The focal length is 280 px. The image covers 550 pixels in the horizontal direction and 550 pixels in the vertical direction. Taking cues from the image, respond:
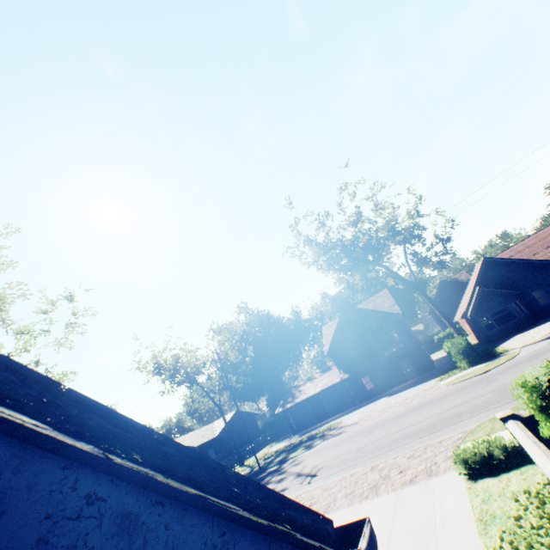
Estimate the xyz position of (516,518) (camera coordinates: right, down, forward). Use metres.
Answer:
(5.08, 5.12, 5.78)

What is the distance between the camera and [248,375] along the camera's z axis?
62.8 m

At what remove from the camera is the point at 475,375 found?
18.7m

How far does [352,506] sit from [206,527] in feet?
39.1

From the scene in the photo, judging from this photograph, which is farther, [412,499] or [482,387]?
[482,387]

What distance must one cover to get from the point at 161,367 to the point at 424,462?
35746 mm

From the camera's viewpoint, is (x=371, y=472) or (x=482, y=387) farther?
(x=482, y=387)

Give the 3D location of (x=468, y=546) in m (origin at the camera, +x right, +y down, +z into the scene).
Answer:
(4.03, 5.66, 5.72)

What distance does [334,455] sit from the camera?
17391 mm

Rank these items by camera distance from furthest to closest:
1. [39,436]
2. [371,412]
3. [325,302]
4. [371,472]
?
[325,302], [371,412], [371,472], [39,436]

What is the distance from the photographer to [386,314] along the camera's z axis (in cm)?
3284

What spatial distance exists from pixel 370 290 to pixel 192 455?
73.3 metres

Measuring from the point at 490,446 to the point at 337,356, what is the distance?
94.8 ft

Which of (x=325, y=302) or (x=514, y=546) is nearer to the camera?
(x=514, y=546)

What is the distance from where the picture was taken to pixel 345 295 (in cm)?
7700

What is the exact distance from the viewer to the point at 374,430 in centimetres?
1836

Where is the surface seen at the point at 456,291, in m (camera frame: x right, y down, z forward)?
(37.98, 3.50, 57.47)

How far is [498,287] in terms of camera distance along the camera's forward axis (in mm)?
29672

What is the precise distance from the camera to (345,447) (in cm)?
1802

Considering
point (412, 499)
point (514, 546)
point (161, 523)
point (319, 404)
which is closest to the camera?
point (161, 523)

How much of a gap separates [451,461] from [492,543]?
126 inches

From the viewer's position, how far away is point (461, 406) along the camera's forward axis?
46.5ft

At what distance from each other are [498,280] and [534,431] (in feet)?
91.1
